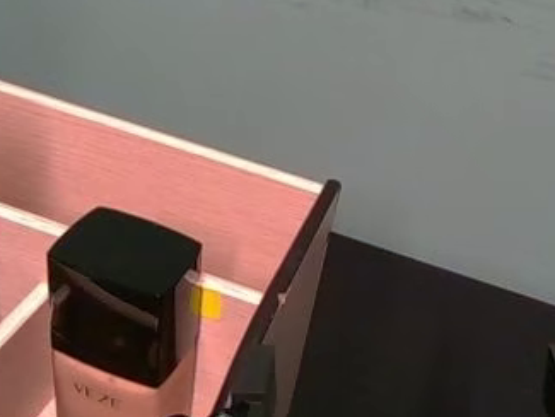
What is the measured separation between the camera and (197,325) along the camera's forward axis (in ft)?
0.761

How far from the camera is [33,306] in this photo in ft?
0.805

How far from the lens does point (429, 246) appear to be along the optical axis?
1.478 feet

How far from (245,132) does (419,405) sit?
207 millimetres

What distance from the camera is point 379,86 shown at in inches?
15.67

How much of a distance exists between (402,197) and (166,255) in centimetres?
25.8

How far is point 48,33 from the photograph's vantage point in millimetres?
464

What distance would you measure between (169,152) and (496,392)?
0.218 meters

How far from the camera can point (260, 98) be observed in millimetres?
433

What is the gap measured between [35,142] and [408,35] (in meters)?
0.204

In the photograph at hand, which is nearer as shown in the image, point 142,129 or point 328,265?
point 142,129

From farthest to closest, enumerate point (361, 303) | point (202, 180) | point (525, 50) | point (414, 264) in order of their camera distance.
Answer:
point (414, 264) → point (361, 303) → point (525, 50) → point (202, 180)

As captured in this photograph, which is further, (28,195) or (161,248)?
(28,195)

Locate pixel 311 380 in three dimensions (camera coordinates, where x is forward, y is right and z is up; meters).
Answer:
(0.354, 0.018, -0.088)

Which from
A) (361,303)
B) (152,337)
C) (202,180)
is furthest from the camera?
(361,303)

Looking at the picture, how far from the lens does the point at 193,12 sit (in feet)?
1.368

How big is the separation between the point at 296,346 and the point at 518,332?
0.576ft

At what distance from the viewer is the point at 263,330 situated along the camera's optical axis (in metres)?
0.198

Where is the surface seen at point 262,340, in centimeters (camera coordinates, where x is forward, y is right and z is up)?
(19.6, -0.4, -3.7)

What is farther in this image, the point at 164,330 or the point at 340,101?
the point at 340,101

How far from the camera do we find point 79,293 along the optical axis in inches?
7.98

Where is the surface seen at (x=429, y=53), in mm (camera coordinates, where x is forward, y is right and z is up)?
(375, 87, 89)

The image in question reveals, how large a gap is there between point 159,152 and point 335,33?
0.534 ft
